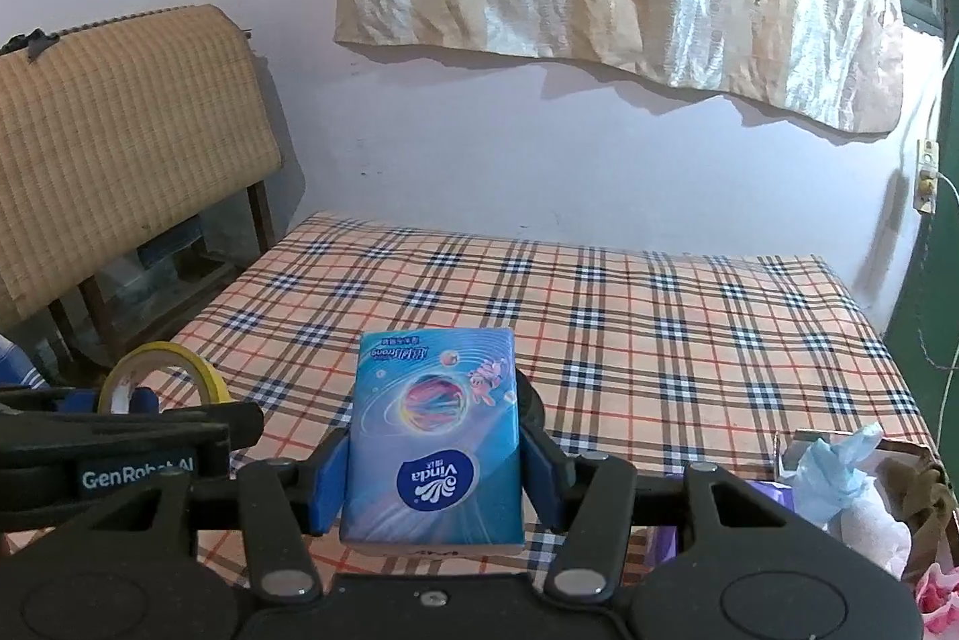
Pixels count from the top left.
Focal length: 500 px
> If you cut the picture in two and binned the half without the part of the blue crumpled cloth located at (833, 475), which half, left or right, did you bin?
left
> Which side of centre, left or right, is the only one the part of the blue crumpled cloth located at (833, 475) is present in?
right
